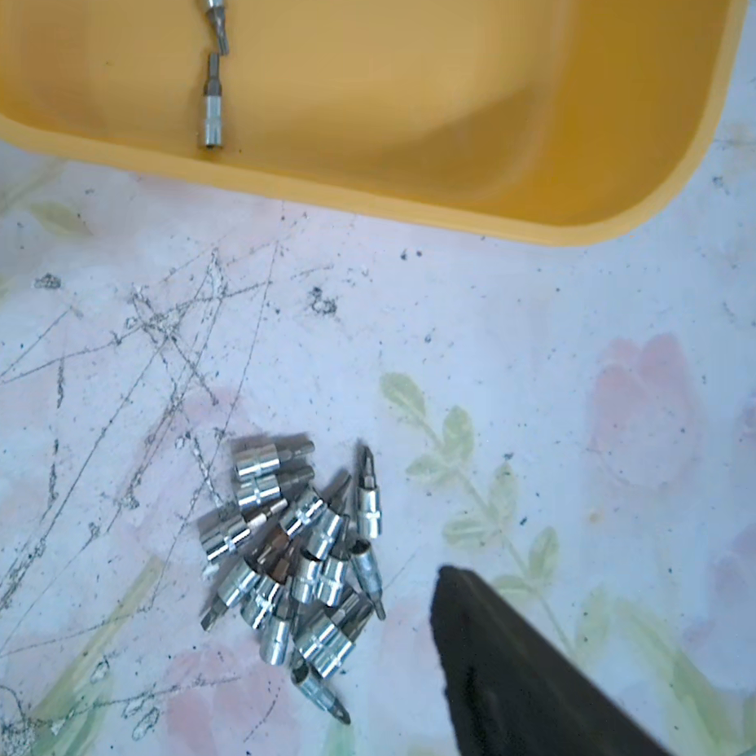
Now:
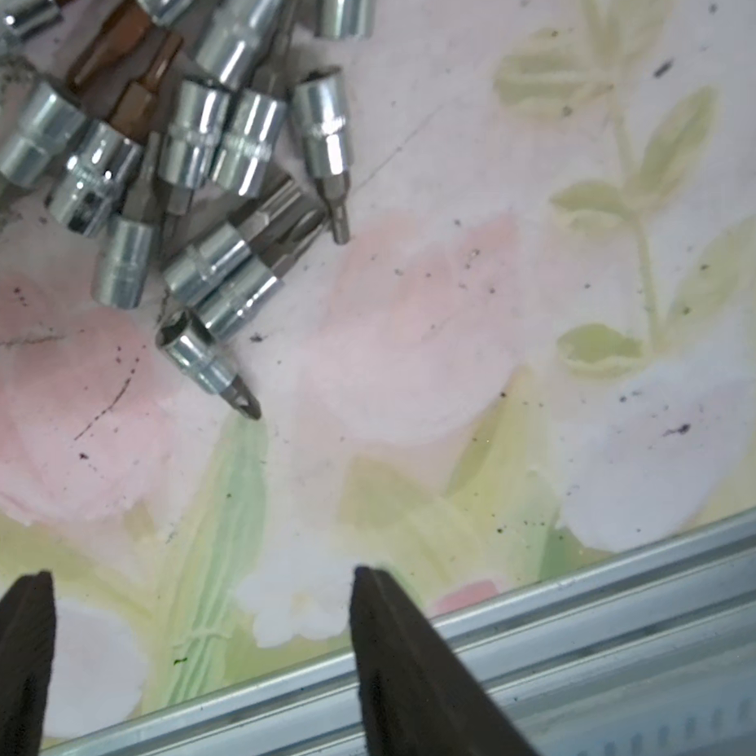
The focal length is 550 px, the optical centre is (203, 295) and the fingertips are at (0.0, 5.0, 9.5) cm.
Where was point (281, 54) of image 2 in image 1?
[342, 539]
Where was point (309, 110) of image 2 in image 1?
[359, 565]
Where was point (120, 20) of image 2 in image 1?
[276, 537]
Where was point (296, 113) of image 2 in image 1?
[352, 565]
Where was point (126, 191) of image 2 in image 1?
[278, 605]
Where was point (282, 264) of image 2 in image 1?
[354, 634]
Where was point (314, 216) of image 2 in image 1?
[367, 607]
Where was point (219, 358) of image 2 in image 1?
[326, 689]
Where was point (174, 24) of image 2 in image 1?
[297, 536]
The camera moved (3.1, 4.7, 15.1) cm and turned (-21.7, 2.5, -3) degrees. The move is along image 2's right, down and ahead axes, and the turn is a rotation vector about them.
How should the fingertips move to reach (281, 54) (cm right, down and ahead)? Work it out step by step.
Match in image 1: (342, 539)
Lens distortion: small, but non-square pixels can throw off triangulation
Estimated depth ≈ 9.9 cm
Right of the camera ≈ 1.4 cm
Down from the camera ≈ -4.1 cm
Offset = (right, down, depth) - fingertips = (1.4, -4.1, 9.9) - (0.0, 5.0, 9.5) = (1.4, -9.1, 0.4) cm
Between the fingers? no
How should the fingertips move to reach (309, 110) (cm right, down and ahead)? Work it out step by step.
Match in image 1: (359, 565)
Lens distortion: small, but non-square pixels can throw off triangulation
Estimated depth ≈ 10.1 cm
Right of the camera ≈ 2.0 cm
Down from the camera ≈ -3.2 cm
Offset = (right, down, depth) - fingertips = (2.0, -3.2, 10.1) - (0.0, 5.0, 9.5) = (2.0, -8.2, 0.6) cm
Between the fingers? no
